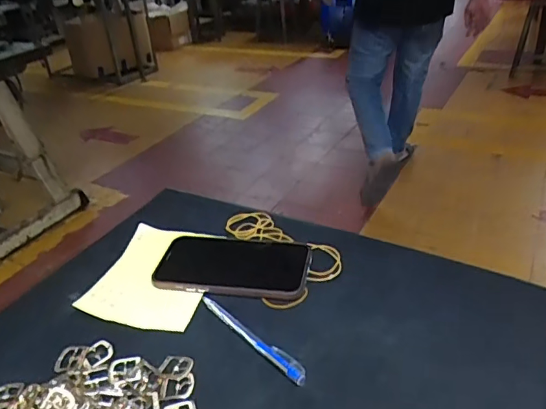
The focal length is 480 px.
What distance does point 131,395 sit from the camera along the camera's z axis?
38.1cm

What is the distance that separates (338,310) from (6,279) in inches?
61.53

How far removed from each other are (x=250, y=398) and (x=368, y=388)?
3.73 inches

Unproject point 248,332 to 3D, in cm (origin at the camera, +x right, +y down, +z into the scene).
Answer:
(-2.2, 11.4, 42.6)

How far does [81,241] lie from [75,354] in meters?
1.54

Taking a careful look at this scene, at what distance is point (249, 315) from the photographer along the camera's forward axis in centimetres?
44.6

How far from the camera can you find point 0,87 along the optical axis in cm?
156.1

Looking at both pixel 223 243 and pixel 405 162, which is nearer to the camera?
pixel 223 243

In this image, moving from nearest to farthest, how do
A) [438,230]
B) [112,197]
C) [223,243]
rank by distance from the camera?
[223,243], [438,230], [112,197]

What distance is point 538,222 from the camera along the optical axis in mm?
1783

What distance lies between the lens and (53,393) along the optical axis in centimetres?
37.2

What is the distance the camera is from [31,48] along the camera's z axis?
1.54 meters

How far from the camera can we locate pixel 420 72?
1.94 m

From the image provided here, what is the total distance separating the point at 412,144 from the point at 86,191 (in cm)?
150.5

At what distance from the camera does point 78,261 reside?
504 mm

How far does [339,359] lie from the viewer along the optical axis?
0.40m

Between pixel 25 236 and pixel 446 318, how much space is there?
5.518 ft

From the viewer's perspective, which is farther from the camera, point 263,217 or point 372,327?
point 263,217

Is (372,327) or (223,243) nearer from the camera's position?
(372,327)

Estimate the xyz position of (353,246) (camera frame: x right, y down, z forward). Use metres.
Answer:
(0.087, 0.045, 0.511)

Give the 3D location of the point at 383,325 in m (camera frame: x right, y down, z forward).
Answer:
(0.101, 0.110, 0.436)

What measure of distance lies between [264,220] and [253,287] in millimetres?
118

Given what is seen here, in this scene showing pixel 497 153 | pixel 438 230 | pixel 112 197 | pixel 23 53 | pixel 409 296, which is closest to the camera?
pixel 409 296
